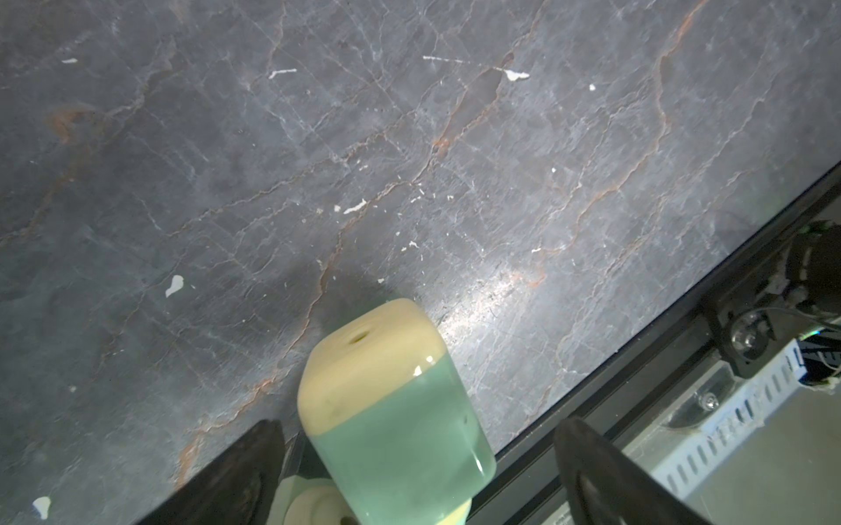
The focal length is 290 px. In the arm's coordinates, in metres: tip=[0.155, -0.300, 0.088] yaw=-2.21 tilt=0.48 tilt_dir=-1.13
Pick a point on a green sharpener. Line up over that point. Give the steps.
Green sharpener: pixel (391, 409)
Spot straight below the gripper: (416, 427)
Offset right in the image ≈ -0.008 m
Offset up in the image ≈ 0.007 m
Image right, in the arm's axes = (cos(yaw), sin(yaw)) = (cos(-2.21), sin(-2.21)) = (-0.597, -0.803)
Image up, in the arm's axes = (-sin(yaw), cos(yaw)) = (0.803, -0.597)
Move = offset right × image right + offset up × image up = -0.008 × (-0.597, -0.803) + 0.007 × (0.803, -0.597) = (0.010, 0.002) m
Goal = tip + move = (0.155, -0.300) + (0.010, 0.002) = (0.165, -0.298) m
Length of the move = √(0.010² + 0.002²) = 0.010 m
Lined up before moving (within 0.02 m)? 0.010 < 0.02, so yes
